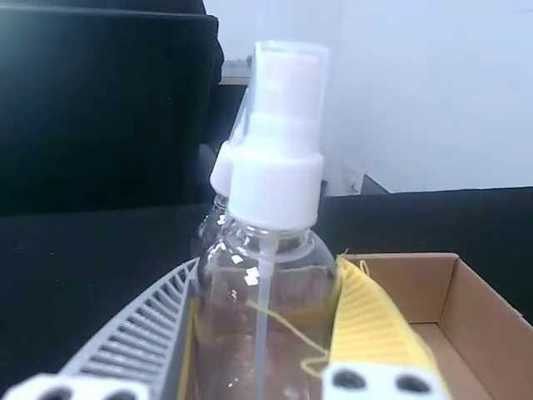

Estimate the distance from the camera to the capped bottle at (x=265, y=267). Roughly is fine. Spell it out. ninety-eight millimetres
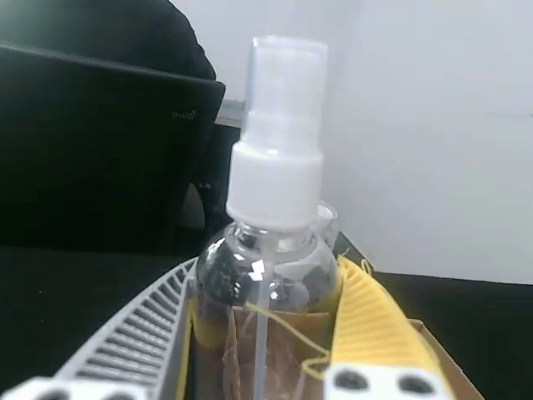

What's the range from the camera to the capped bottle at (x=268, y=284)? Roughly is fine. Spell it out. one hundred millimetres
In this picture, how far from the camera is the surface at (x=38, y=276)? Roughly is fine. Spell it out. three hundred forty-eight millimetres
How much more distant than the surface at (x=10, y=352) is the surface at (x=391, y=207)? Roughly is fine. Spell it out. eight hundred forty millimetres
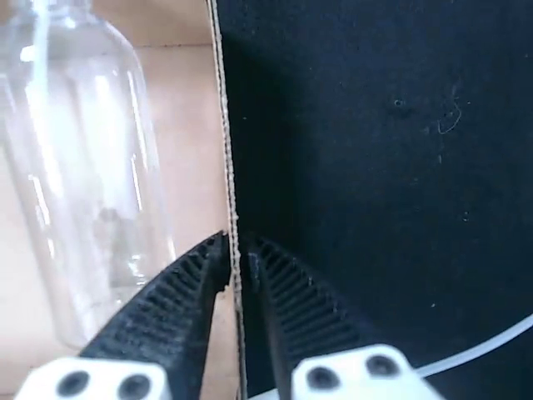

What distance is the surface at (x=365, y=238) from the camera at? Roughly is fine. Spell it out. one hundred fifty-nine millimetres
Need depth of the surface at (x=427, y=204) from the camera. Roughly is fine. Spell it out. one hundred fifty-nine millimetres
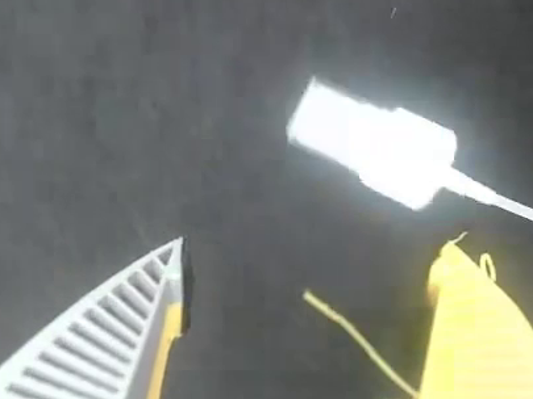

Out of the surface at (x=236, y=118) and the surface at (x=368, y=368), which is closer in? the surface at (x=236, y=118)
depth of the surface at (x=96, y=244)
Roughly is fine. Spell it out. one hundred eighty-three millimetres
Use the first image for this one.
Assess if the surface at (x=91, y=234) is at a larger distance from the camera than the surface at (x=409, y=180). no
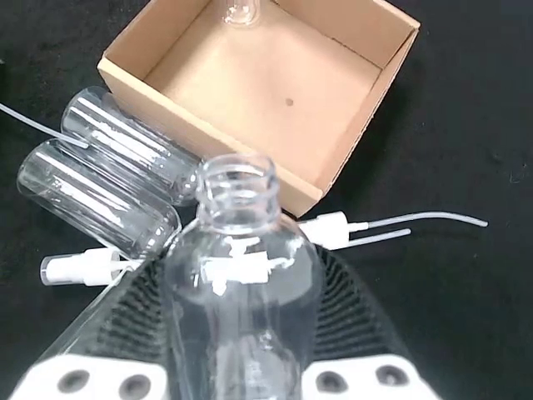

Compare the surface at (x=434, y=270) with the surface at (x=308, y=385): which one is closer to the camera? the surface at (x=308, y=385)
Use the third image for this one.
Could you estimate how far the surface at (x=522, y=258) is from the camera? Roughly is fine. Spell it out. one hundred fifty-seven millimetres
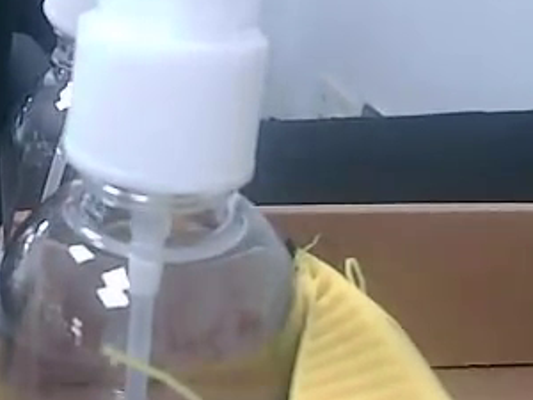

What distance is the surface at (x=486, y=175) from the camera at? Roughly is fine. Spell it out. four hundred nine millimetres
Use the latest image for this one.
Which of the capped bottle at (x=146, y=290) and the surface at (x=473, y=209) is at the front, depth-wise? the capped bottle at (x=146, y=290)
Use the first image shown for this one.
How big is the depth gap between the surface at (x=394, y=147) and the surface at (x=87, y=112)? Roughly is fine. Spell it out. six hundred eighty-three millimetres
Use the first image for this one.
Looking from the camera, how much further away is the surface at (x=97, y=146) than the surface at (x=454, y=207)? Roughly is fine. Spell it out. seventy-four millimetres
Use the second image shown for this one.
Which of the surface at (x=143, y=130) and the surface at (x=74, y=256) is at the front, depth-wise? the surface at (x=74, y=256)
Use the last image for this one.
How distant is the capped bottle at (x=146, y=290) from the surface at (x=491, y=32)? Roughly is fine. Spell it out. one thousand forty-two millimetres
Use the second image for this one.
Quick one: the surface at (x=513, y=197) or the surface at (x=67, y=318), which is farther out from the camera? the surface at (x=513, y=197)
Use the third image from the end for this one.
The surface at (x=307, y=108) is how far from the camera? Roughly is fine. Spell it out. one hundred seventy-one millimetres
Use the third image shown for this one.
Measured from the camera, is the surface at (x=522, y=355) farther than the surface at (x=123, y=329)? yes
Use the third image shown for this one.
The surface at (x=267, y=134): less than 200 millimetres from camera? yes
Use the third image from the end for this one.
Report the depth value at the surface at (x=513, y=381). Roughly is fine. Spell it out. ninety millimetres
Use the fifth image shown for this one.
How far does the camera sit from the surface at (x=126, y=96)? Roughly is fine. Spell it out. two hundred thirty-four millimetres
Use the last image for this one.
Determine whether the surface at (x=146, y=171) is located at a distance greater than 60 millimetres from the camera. yes
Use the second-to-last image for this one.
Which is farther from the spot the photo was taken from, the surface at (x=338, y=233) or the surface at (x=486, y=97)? the surface at (x=486, y=97)
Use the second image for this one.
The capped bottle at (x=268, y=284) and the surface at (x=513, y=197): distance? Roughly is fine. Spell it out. eight hundred twenty-six millimetres
